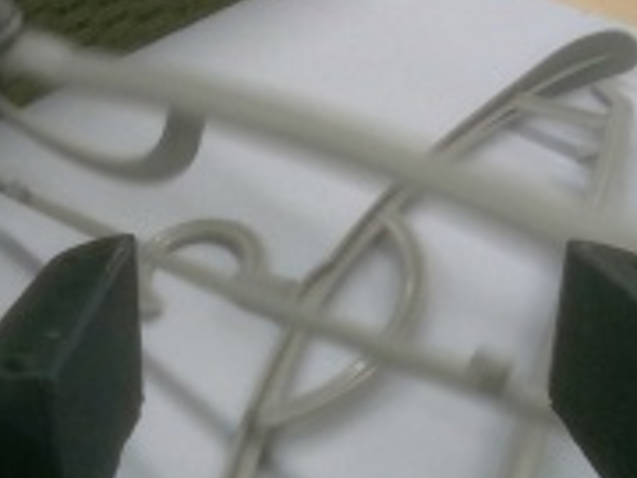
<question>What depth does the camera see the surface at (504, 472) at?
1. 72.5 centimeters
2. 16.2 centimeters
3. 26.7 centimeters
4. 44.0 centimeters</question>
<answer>3. 26.7 centimeters</answer>
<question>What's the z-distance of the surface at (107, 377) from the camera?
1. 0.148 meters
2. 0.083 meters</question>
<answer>2. 0.083 meters</answer>
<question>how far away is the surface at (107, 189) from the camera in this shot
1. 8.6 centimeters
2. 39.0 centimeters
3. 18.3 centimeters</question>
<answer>2. 39.0 centimeters</answer>
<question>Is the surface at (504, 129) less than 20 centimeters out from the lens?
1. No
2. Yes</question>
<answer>1. No</answer>
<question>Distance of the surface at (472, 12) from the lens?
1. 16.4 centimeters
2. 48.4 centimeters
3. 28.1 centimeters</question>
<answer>2. 48.4 centimeters</answer>
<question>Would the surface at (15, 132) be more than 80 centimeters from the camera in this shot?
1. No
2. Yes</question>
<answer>1. No</answer>
